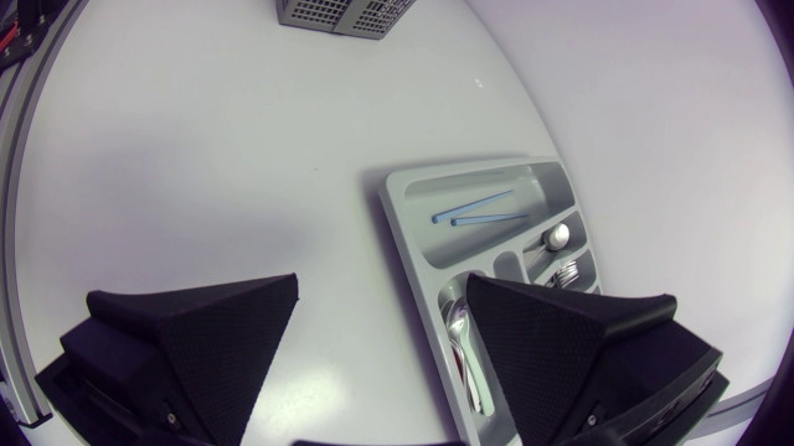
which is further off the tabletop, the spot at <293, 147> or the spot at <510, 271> The spot at <510, 271>
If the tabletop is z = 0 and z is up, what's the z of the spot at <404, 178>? 1.3 inches
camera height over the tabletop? 7.4 inches
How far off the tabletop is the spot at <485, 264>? 1.6 inches
